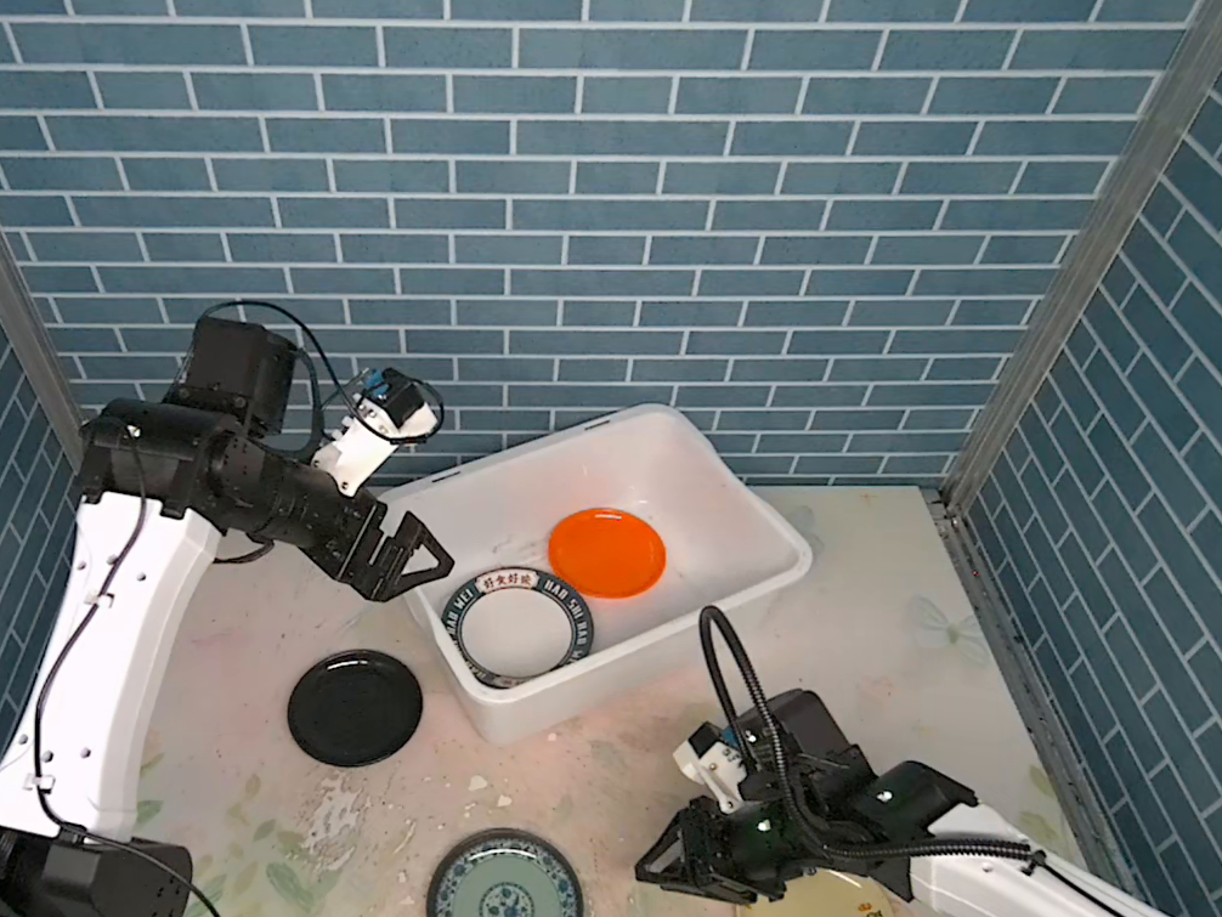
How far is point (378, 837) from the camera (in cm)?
91.9
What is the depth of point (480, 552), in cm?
115.4
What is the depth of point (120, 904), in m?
0.46
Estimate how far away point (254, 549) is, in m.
0.63
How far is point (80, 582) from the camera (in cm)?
47.2
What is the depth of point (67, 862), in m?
0.43
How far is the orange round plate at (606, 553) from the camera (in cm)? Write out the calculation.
Real size: about 15.4 cm
Opposite edges: (546, 553), (666, 553)
Apparent size = 666 - 546 = 120 px
Focal length: about 890 px
Depth = focal length * real size / apparent size = 890 * 15.4 / 120 = 114.2 cm
